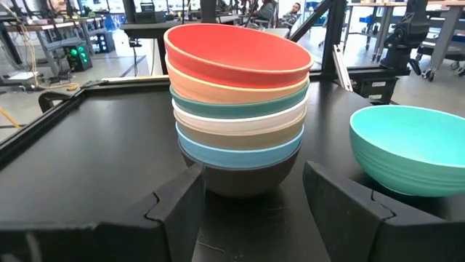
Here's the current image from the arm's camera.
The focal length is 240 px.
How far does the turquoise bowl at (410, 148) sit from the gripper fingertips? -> The turquoise bowl at (410, 148) is 32.7 centimeters away.
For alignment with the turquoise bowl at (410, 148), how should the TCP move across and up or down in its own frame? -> Shift 24.0 centimeters right and 7.8 centimeters down.
